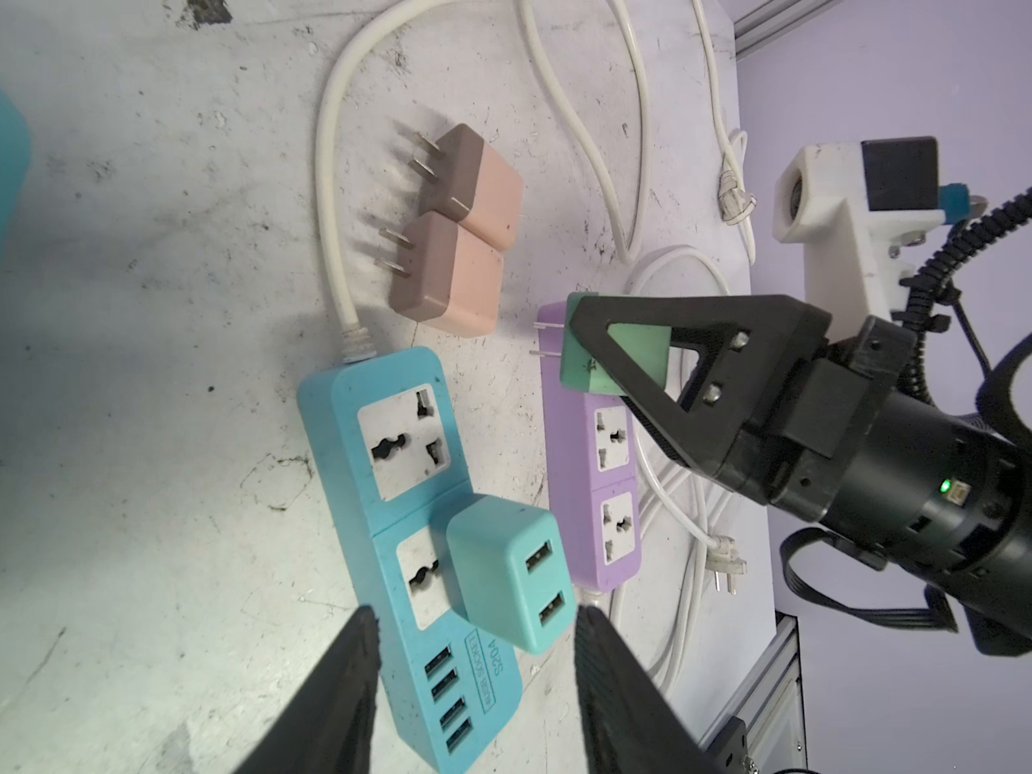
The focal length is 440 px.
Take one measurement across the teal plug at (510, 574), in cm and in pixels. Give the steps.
Real size ≈ 3.9 cm
Opposite edges: (460, 587), (565, 561)
Apparent size = sqrt((565 - 460)^2 + (587 - 561)^2) = 108 px
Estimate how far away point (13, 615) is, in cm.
11.8
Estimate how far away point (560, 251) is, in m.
0.289
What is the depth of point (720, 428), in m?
0.157
